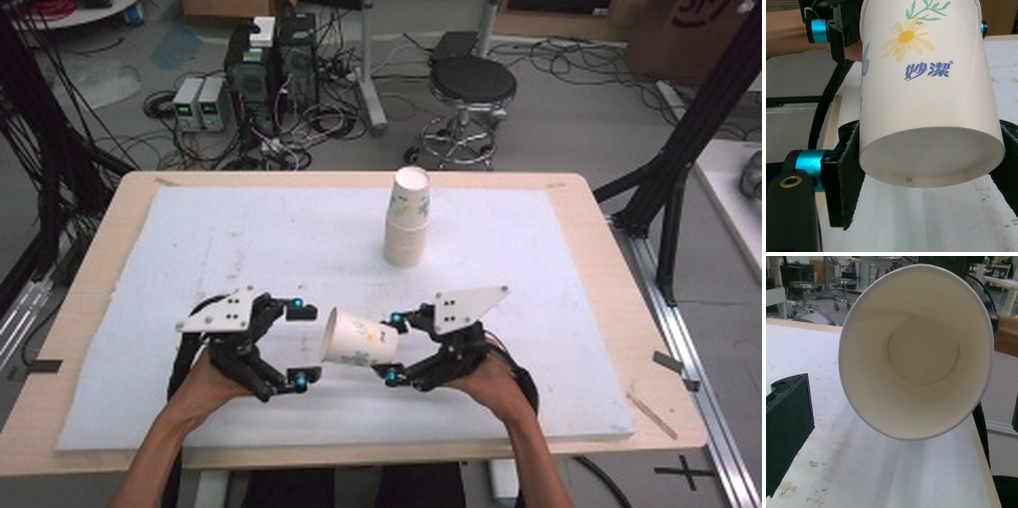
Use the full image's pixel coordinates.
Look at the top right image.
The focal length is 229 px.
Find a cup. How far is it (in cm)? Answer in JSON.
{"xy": [927, 99], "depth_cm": 6.3}
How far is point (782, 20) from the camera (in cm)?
29.7
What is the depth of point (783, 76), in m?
1.738
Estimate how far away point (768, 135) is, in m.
1.234
